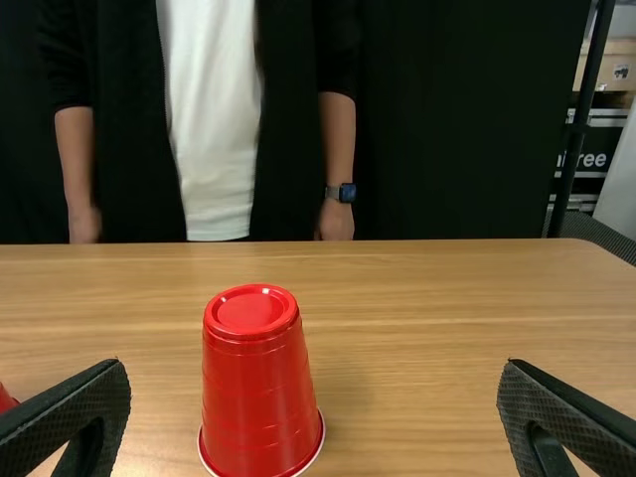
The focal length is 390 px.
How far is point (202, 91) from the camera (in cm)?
58.2
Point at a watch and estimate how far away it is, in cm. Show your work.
Position in the image: (343, 193)
Edges: (325, 193), (356, 193)
Size in the image = 356 − 325 = 31 px
Physical size ≈ 5.5 cm
Distance = focal length × physical size / size in the image = 390 × 5.5 / 31 = 69.2 cm
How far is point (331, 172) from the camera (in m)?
0.690
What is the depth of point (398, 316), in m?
0.445
